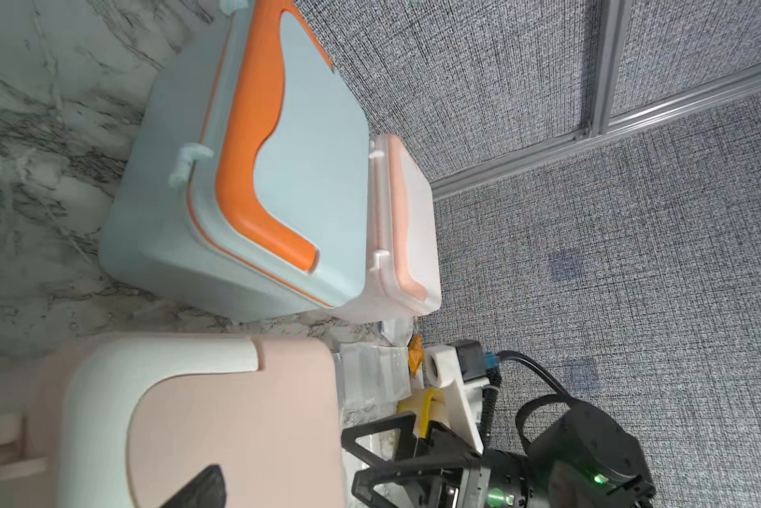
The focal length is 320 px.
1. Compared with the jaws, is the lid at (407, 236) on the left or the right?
Right
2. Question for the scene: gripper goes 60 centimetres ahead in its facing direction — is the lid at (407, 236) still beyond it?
No
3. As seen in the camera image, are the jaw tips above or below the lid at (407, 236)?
Below
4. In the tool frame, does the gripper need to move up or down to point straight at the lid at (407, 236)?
Down
